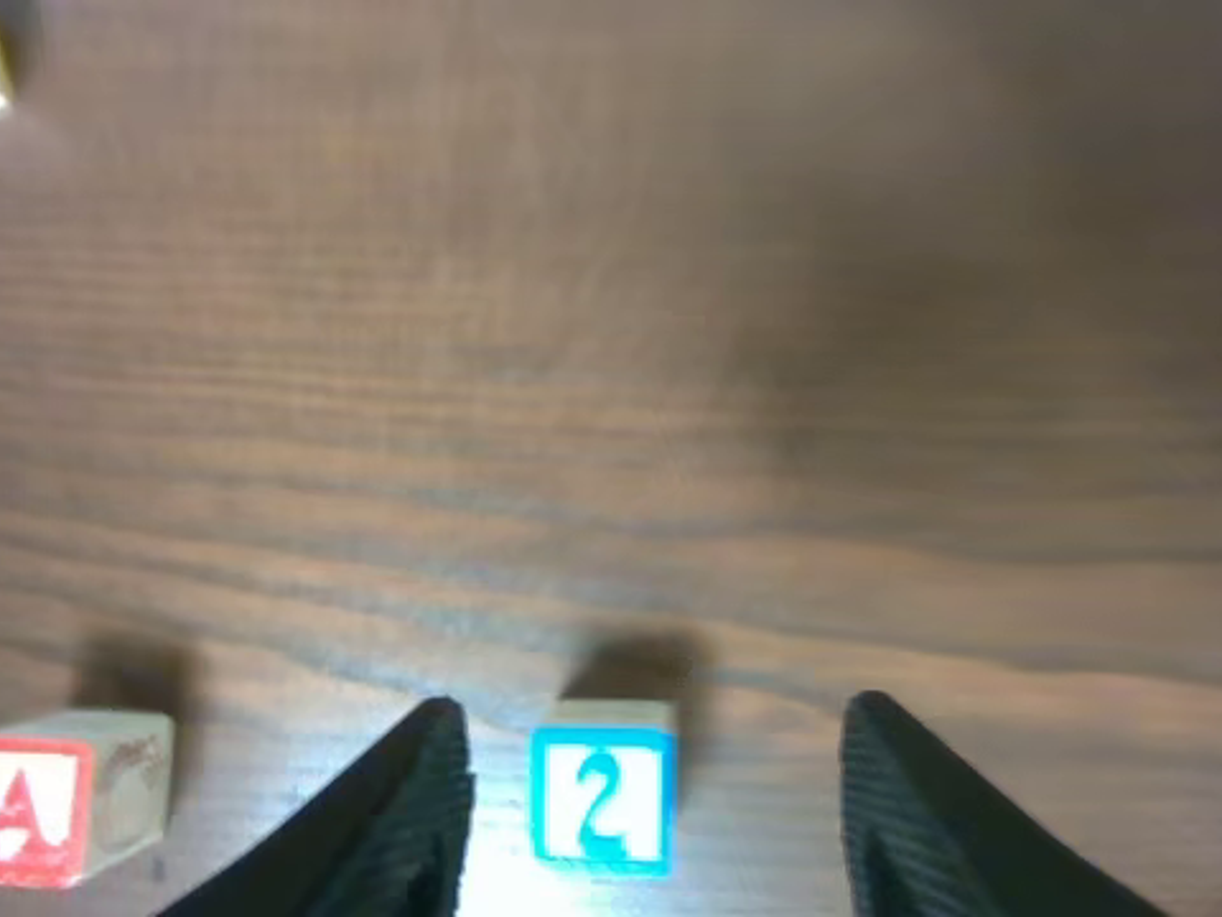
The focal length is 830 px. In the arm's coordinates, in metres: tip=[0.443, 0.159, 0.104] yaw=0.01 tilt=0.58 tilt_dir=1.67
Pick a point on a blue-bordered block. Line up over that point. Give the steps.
Blue-bordered block: pixel (604, 747)
Going straight down, the gripper lands at: (674, 663)
Gap right in the image: about -0.013 m
Gap up in the image: about -0.014 m
Image right, in the arm's axes = (cos(yaw), sin(yaw)) = (cos(0.01), sin(0.01)) = (1.000, 0.010)
Image up, in the arm's axes = (-sin(yaw), cos(yaw)) = (-0.010, 1.000)
Move = gap right * image right + gap up * image up = -0.013 * (1.000, 0.010) + (-0.014) * (-0.010, 1.000) = (-0.013, -0.014) m
Goal = tip + move = (0.443, 0.159) + (-0.013, -0.014) = (0.430, 0.145) m
Length of the move = sqrt((-0.013)^2 + (-0.014)^2) = 0.019 m
Already lined up (within 0.02 m)? 0.019 < 0.02, so yes
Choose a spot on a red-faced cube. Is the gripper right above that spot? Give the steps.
Red-faced cube: pixel (59, 778)
Going straight down, the gripper lands at: (674, 663)
Gap right in the image: about -0.134 m
Gap up in the image: about -0.024 m
Image right, in the arm's axes = (cos(yaw), sin(yaw)) = (cos(0.01), sin(0.01)) = (1.000, 0.010)
Image up, in the arm's axes = (-sin(yaw), cos(yaw)) = (-0.010, 1.000)
Move = gap right * image right + gap up * image up = -0.134 * (1.000, 0.010) + (-0.024) * (-0.010, 1.000) = (-0.134, -0.025) m
Goal = tip + move = (0.443, 0.159) + (-0.134, -0.025) = (0.309, 0.134) m
Length of the move = sqrt((-0.134)^2 + (-0.025)^2) = 0.136 m
Lined up (within 0.02 m)? 0.136 >= 0.02, so no
